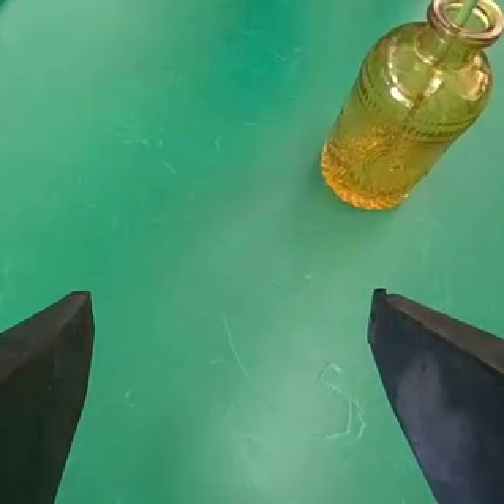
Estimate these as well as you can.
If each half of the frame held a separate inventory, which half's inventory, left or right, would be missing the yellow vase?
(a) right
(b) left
b
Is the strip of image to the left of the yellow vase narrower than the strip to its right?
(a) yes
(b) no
b
